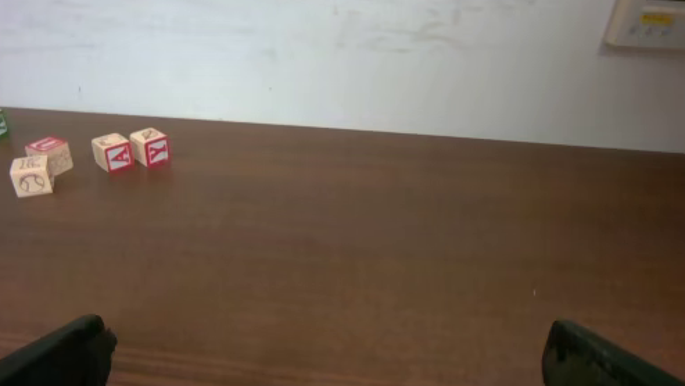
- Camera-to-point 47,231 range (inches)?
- Somewhere near 15.2in.
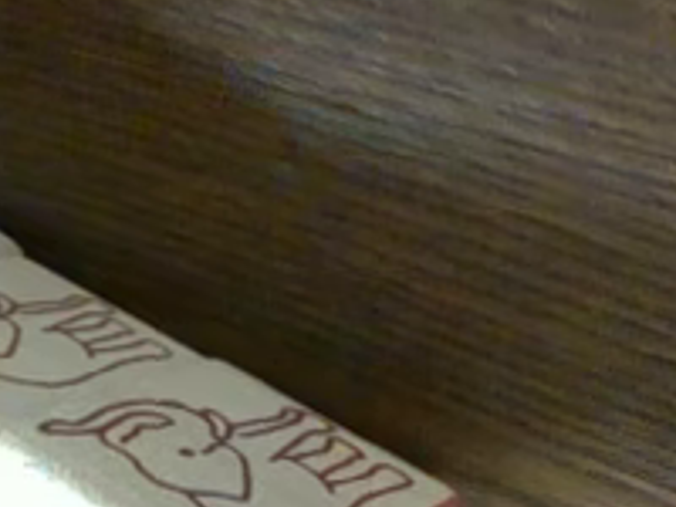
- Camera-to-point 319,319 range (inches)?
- Somewhere near 4.7in.
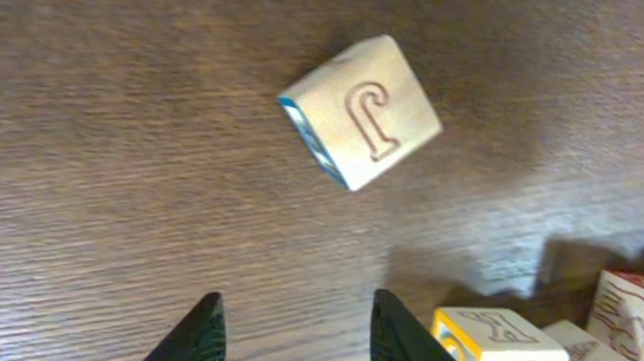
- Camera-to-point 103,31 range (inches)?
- Somewhere near 5.0in.
